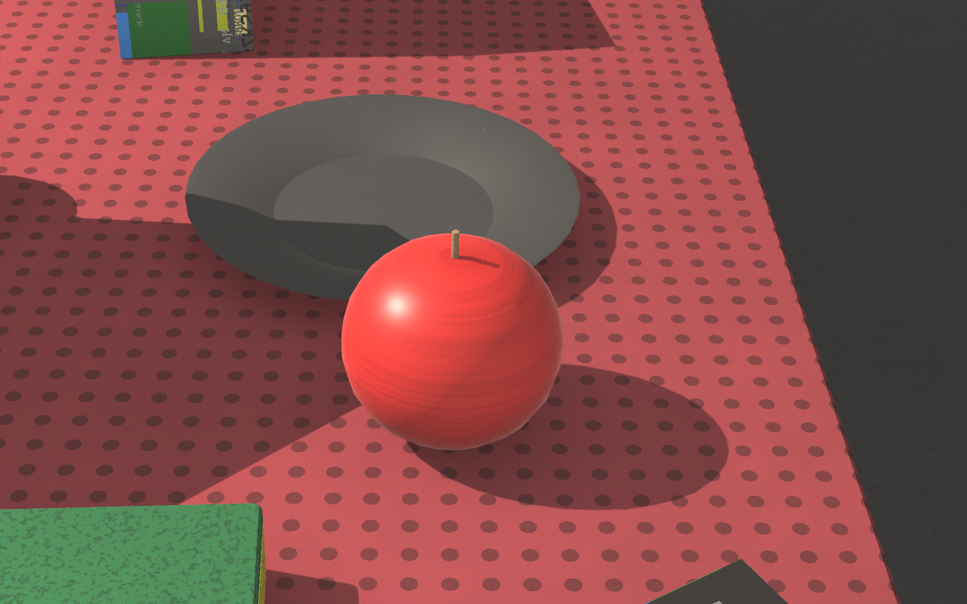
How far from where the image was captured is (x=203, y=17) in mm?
779

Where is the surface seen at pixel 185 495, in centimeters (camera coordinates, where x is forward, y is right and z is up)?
(52.9, -10.1, -6.6)

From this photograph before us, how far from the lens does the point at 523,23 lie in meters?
0.834

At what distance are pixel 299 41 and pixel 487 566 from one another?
1.267ft

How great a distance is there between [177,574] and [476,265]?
0.467 feet

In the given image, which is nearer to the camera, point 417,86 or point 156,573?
point 156,573

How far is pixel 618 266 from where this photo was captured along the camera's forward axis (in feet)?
2.131

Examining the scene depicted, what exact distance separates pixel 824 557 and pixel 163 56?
43.9 centimetres

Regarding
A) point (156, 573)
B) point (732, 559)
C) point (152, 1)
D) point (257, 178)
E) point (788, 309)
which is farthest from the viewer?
point (152, 1)

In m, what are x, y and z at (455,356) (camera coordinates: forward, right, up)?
(0.507, -0.009, -0.018)

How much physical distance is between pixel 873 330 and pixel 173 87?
1181 mm

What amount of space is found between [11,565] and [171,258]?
0.679ft

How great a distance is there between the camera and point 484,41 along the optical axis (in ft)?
2.672

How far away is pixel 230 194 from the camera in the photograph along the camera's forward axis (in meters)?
0.663

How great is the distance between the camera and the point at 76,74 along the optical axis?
770 mm

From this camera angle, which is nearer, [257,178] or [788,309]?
[788,309]

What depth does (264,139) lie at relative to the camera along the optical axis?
27.55 inches

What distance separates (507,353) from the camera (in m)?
0.512

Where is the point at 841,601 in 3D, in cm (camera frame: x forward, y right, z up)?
(50.0, 11.5, -9.6)

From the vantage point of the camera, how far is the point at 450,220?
667 millimetres

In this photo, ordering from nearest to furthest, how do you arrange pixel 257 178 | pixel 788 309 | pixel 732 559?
pixel 732 559 → pixel 788 309 → pixel 257 178

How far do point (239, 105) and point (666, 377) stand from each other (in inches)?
10.82

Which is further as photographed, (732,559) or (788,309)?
(788,309)
